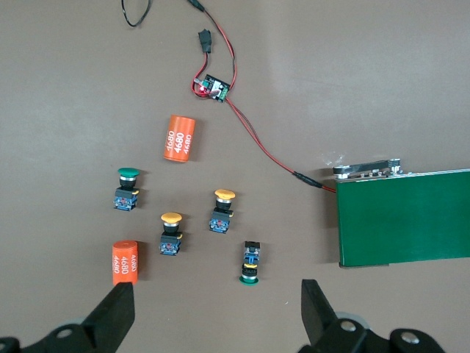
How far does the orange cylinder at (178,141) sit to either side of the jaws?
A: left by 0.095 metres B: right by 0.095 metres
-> A: left by 0.095 metres
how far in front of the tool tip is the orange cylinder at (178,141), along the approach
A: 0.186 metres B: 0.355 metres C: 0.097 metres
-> B: 0.355 metres
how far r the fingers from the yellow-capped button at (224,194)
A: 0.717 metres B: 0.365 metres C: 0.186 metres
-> B: 0.365 metres
